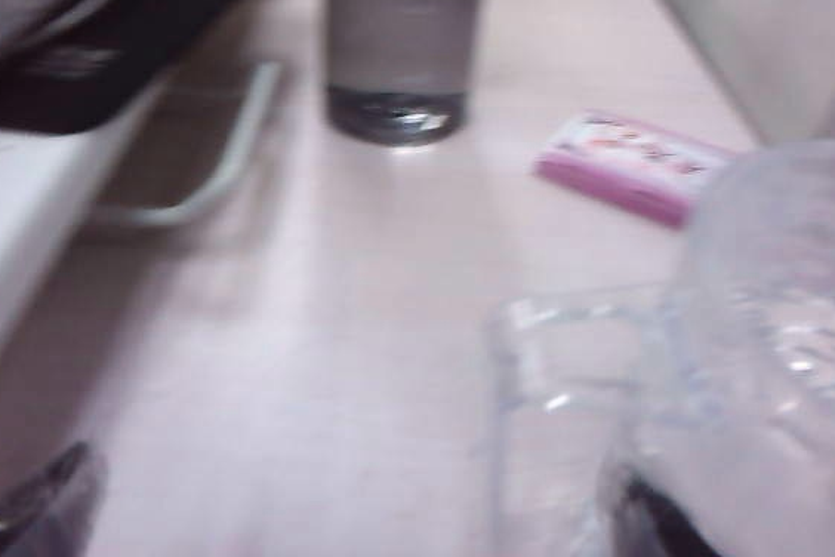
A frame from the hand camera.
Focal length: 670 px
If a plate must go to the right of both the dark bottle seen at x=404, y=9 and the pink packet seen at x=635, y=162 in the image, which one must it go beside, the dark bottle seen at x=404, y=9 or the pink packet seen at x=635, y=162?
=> the pink packet
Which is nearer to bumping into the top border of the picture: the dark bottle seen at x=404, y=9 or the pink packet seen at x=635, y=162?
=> the dark bottle
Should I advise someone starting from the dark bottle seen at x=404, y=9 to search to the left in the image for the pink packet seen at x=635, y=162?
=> no
